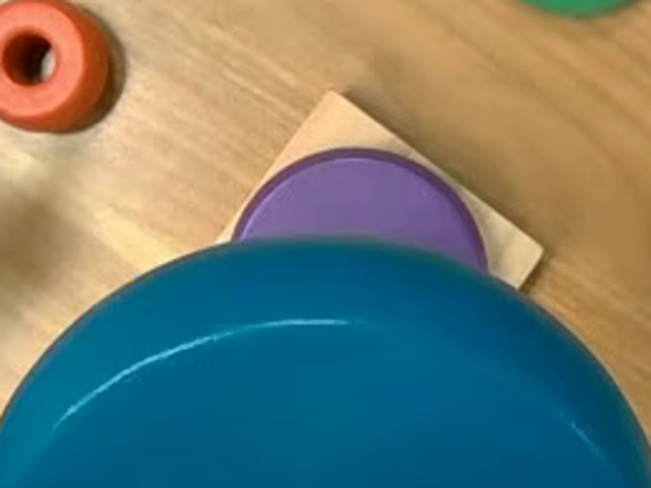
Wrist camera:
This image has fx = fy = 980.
Give an estimate of the distance between point (486, 215) and point (41, 338). (Unit: inches) No need to be exact. Tell me briefly. Straight-line distance, point (486, 215) to point (41, 338): 6 inches.
i need the depth for point (486, 215)
(Unit: inches) No need to be exact. Answer in a sentence. In camera coordinates, point (486, 215) has a depth of 12 inches.
How far from the camera would you say point (418, 172) is in inches? No need to be exact. Answer in a sentence. Seen from the camera, point (418, 172) lies at a depth of 11 inches.
Hey, which is nearer the camera, point (328, 225) or point (290, 262)? Answer in a sentence. Between point (328, 225) and point (290, 262), the one that comes first in depth is point (290, 262).
Could you tell me how far apart point (418, 172) and point (290, 262) really are in inches? No need to be exact. Answer in a sentence. A straight line from point (418, 172) to point (290, 262) would be 8 inches long.
What is the depth value of point (106, 132) in inches? No need to be exact. Answer in a sentence. The z-distance from the camera to point (106, 132) is 13 inches.
what depth is point (41, 338) at
(Unit: inches) No need to be exact. Answer in a sentence. In this image, the depth of point (41, 338) is roughly 13 inches.
I'd like the distance from the camera to point (184, 182). (Unit: inches) No need to be exact. Answer in a sentence. Point (184, 182) sits 13 inches from the camera.
